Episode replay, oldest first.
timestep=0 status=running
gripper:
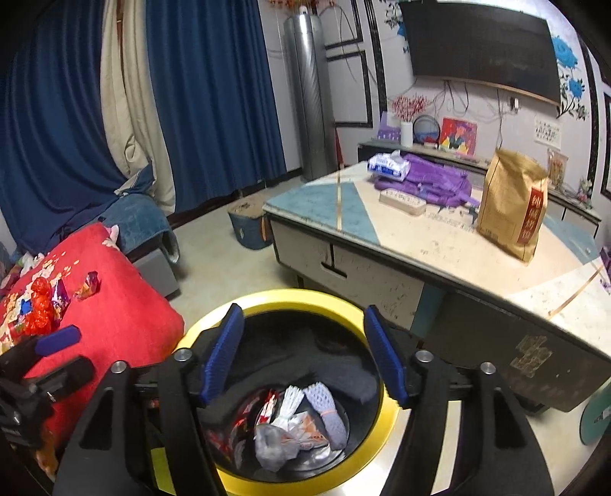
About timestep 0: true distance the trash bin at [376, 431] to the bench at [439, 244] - 1.6 feet
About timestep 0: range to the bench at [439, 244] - 1.7 feet
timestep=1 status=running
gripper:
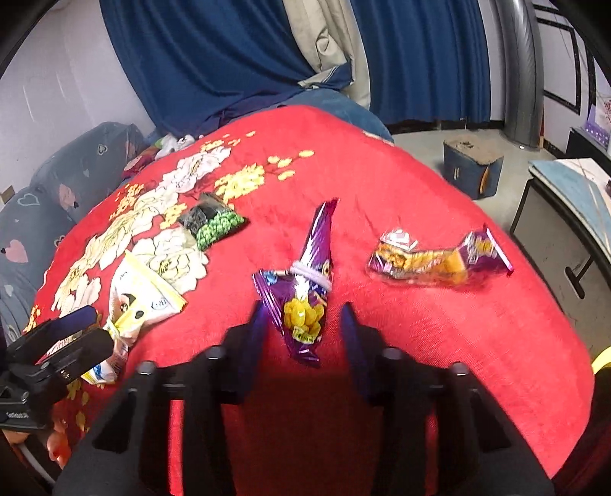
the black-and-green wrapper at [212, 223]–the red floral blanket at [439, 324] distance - 0.6 feet
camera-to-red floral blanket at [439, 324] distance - 0.3 feet
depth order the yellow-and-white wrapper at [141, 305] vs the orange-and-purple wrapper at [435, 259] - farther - the yellow-and-white wrapper
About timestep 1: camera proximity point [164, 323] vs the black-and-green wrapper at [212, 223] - point [164, 323]
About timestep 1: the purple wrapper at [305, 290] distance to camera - 0.4 feet
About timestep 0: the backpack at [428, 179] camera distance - 2.4 feet
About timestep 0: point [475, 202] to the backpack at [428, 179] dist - 0.6 feet
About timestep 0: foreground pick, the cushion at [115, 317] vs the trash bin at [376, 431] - the trash bin
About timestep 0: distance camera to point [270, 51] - 5.5 feet
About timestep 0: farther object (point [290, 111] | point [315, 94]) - point [290, 111]
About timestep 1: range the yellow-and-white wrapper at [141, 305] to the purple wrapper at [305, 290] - 0.4 feet
